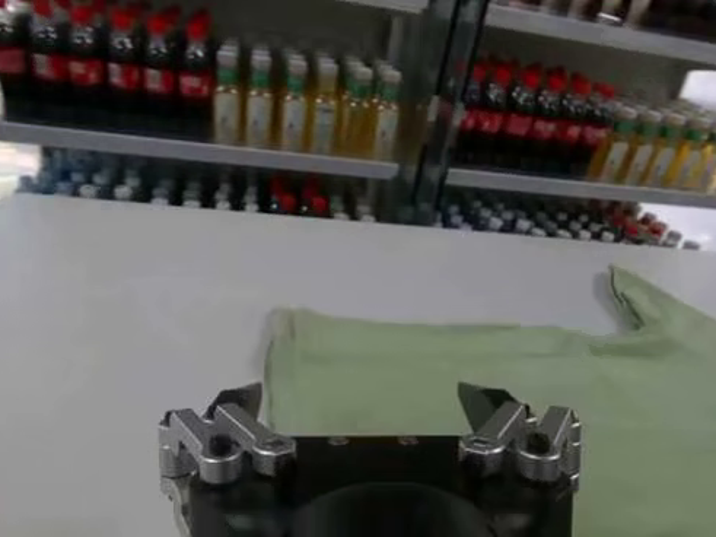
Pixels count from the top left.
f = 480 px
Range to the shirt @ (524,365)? Approximately 418mm
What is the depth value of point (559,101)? Approximately 1183mm
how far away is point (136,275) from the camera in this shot Approximately 434mm
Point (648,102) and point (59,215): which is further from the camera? Point (648,102)
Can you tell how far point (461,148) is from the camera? Approximately 1176mm
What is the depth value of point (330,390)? Approximately 351mm
